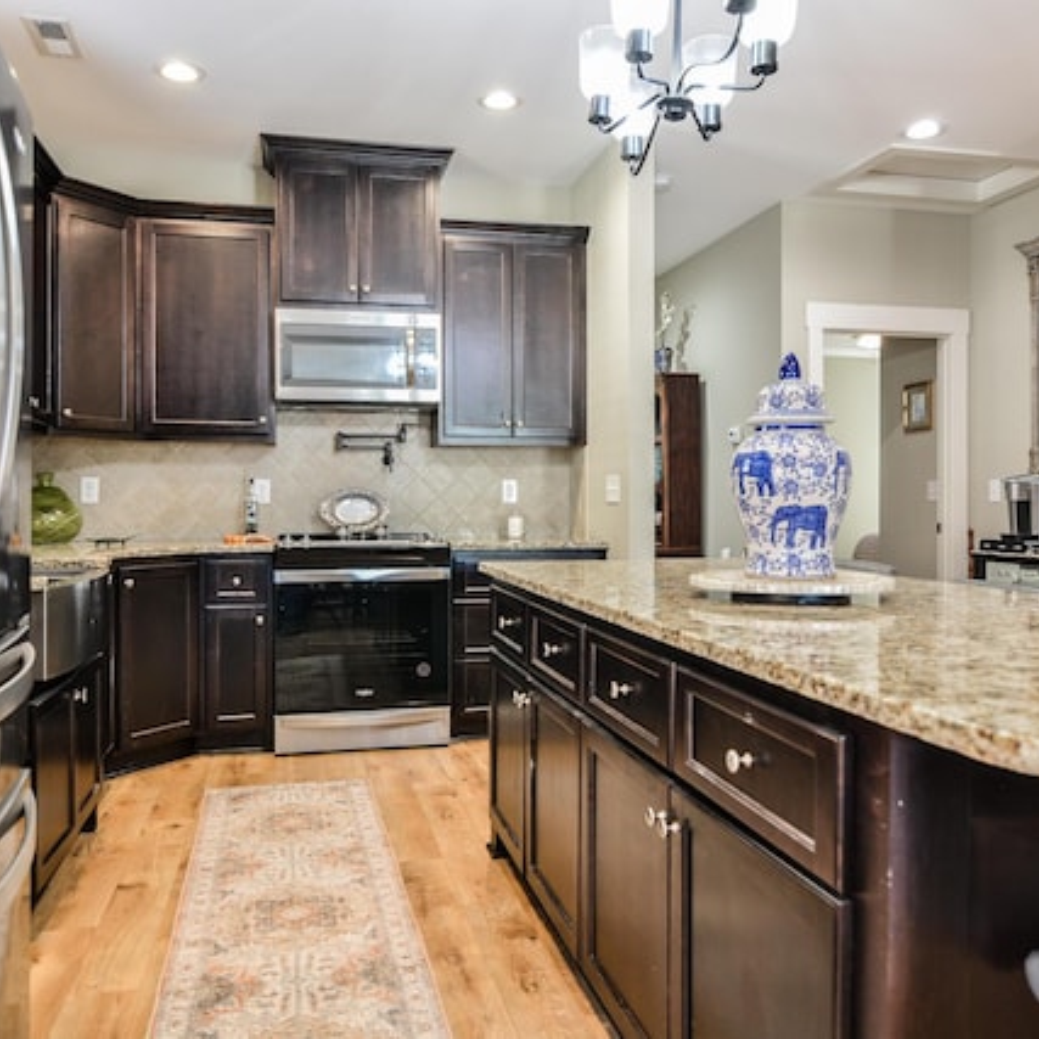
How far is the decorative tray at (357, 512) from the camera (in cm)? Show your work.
Endpoints: (318, 512), (387, 512)
True span ≈ 33.8 cm
Span in pixels = 387 − 318 = 69 px
Focal length ≈ 950 px
Distance = focal length × true span ÷ span in pixels = 950 × 33.8 ÷ 69 = 465.4 cm
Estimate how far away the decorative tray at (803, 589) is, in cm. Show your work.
Endpoints: (690, 587), (893, 587)
True span ≈ 37.9 cm
Span in pixels = 893 − 690 = 203 px
Distance = focal length × true span ÷ span in pixels = 950 × 37.9 ÷ 203 = 177.4 cm
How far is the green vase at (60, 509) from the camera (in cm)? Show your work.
Endpoints: (48, 472), (48, 545)
True span ≈ 31.6 cm
Span in pixels = 545 − 472 = 73 px
Distance = focal length × true span ÷ span in pixels = 950 × 31.6 ÷ 73 = 411.2 cm
